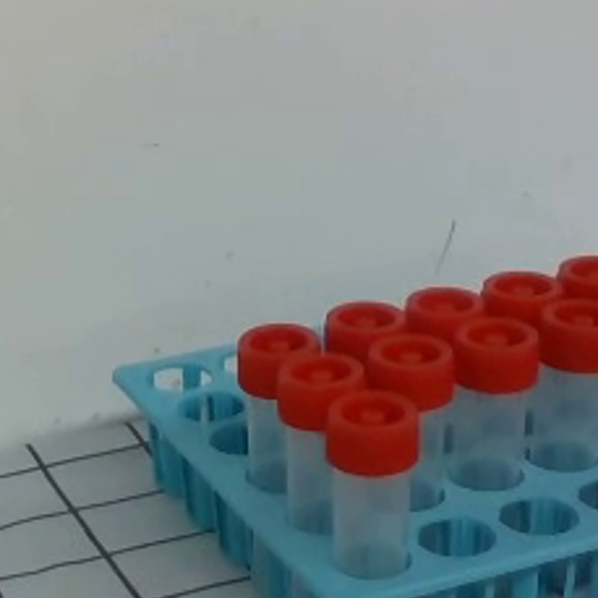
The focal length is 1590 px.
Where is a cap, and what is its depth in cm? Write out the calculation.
Position in the image: (374, 421)
Opposite edges: (327, 434), (419, 434)
Apparent size = 419 - 327 = 92 px
Actual size ≈ 2.8 cm
Distance from the camera = focal length · actual size / apparent size = 1590 · 2.8 / 92 = 48.4 cm
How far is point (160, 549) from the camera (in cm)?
63.0
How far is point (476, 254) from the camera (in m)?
0.784
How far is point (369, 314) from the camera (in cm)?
56.7
